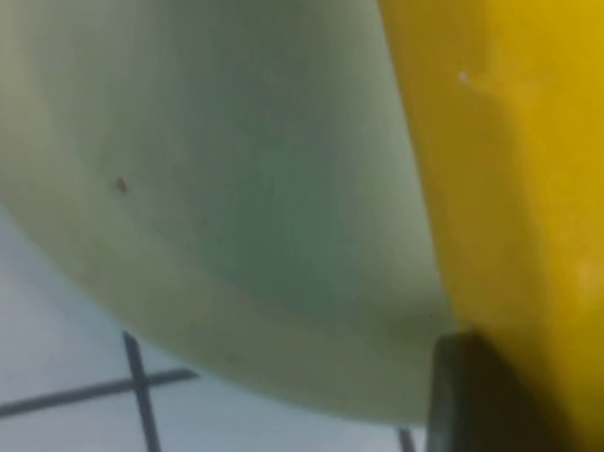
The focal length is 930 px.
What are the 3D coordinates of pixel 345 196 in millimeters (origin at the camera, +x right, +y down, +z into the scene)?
(8, -6, 178)

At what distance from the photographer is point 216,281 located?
17.6cm

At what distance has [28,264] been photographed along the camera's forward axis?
0.177 m

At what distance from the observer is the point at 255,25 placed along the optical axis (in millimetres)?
178

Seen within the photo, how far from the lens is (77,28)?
17.7cm

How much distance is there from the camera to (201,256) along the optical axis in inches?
6.94

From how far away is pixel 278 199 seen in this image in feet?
0.582

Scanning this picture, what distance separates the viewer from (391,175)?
17.8 cm

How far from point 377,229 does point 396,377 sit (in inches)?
1.11

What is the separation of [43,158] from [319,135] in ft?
0.172

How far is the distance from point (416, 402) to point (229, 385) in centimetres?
3.4

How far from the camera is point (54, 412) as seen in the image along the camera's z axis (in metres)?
0.176

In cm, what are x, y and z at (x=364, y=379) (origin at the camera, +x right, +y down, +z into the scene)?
(1.1, 2.8, 17.3)

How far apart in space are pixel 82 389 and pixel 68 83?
0.059 m

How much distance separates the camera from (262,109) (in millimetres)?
178

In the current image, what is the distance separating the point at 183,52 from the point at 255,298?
0.161ft

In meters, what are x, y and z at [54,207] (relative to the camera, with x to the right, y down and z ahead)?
(-0.046, -0.003, 0.172)
